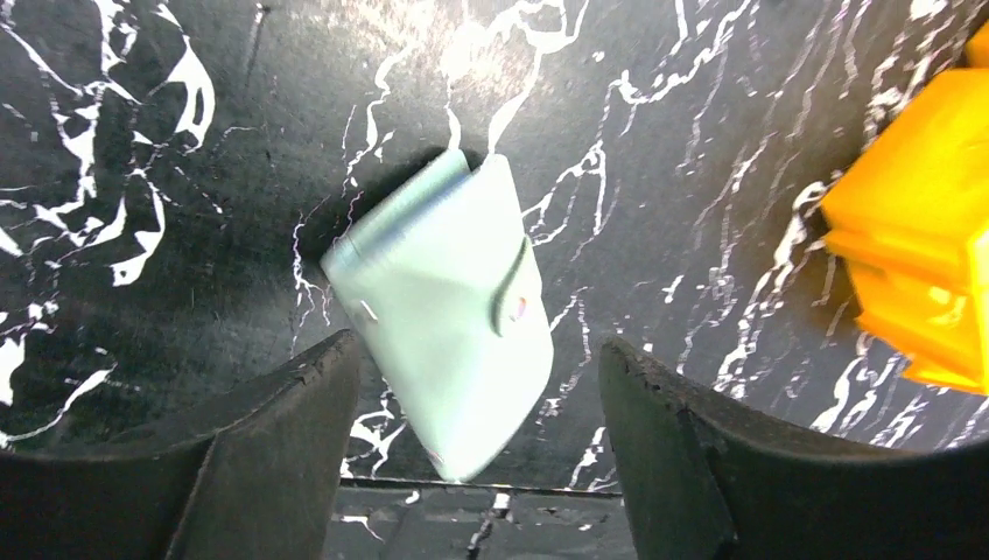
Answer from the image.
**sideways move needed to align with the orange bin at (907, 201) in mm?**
Best guess: 210 millimetres right.

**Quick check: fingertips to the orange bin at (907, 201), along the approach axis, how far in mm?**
It's 107 millimetres.

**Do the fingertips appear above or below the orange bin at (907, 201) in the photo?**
In the photo, the fingertips are below the orange bin at (907, 201).

